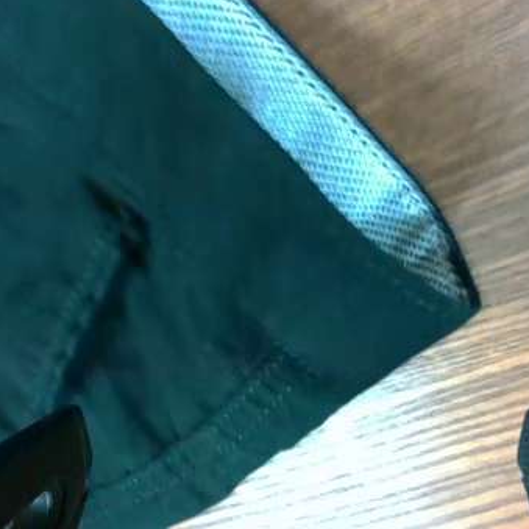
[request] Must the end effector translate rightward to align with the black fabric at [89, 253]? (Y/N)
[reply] N.
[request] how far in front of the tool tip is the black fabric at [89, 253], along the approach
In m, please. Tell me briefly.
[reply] Approx. 0.048 m.
